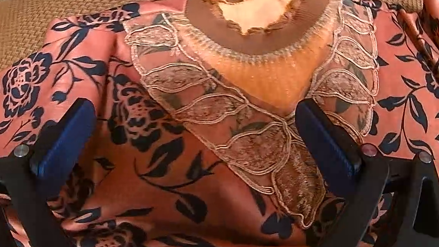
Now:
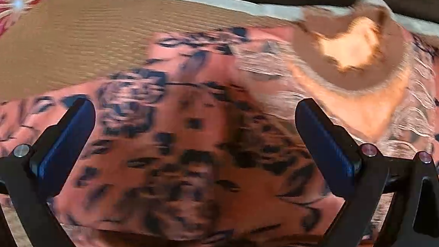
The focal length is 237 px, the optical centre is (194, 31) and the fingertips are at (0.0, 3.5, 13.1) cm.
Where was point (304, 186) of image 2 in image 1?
[169, 164]
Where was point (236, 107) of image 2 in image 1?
[113, 81]
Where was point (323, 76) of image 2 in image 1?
[220, 42]
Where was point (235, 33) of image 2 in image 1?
[127, 10]
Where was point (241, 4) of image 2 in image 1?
out of view
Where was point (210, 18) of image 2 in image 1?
[116, 0]
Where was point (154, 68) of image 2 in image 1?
[44, 51]
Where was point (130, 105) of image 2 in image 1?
[22, 87]
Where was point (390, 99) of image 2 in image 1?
[306, 61]
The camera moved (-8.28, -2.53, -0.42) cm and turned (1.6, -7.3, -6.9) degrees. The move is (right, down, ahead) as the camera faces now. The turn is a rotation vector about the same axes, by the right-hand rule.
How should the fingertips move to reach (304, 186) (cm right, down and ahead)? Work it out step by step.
Same point in image 1: (169, 164)
Lens distortion: too large to triangulate
Depth ≈ 12.5 cm
Right of the camera ≈ 7.6 cm
Down from the camera ≈ 10.7 cm
From the fingertips = (right, down, depth) - fingertips = (7.6, 10.7, 12.5) - (0.0, 3.5, 13.1) = (7.6, 7.2, -0.6) cm
Would the fingertips close on that exact spot? no
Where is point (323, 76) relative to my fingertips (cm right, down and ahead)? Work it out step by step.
Same point in image 1: (220, 42)
Lens distortion: too large to triangulate
Depth ≈ 21.4 cm
Right of the camera ≈ 13.2 cm
Down from the camera ≈ 4.6 cm
From the fingertips = (right, down, depth) - fingertips = (13.2, 4.6, 21.4) - (0.0, 3.5, 13.1) = (13.2, 1.1, 8.3) cm
Would the fingertips close on that exact spot? no
